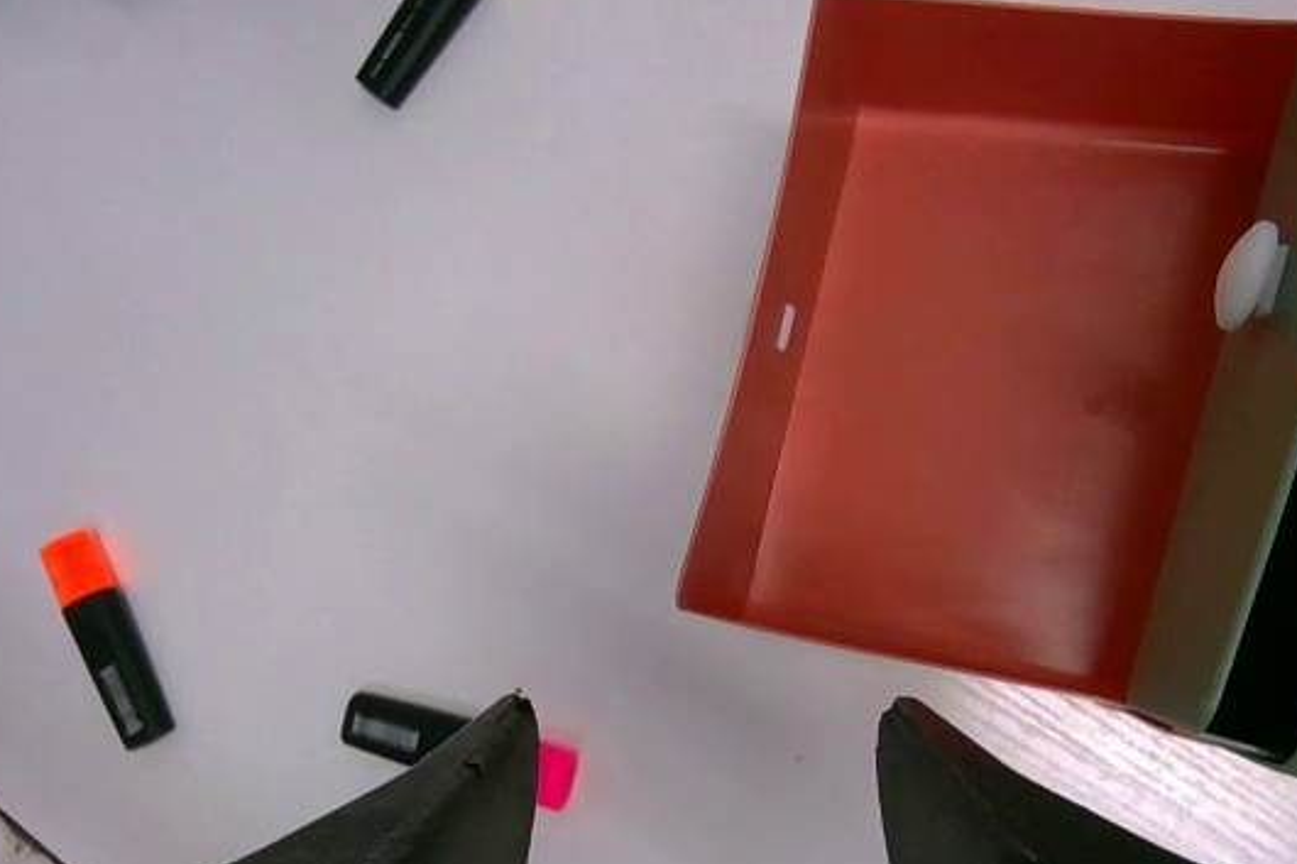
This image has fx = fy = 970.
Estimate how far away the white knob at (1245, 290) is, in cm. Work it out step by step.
Real span ≈ 2.1 cm
Opposite edges: (1235, 329), (1265, 220)
Span in pixels = sqrt((1265 - 1235)^2 + (329 - 220)^2) = 113 px
Distance from the camera = focal length * real span / span in pixels = 970 * 2.1 / 113 = 18.0 cm
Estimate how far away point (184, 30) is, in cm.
46.6
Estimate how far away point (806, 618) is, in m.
0.319
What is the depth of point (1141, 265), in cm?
30.0
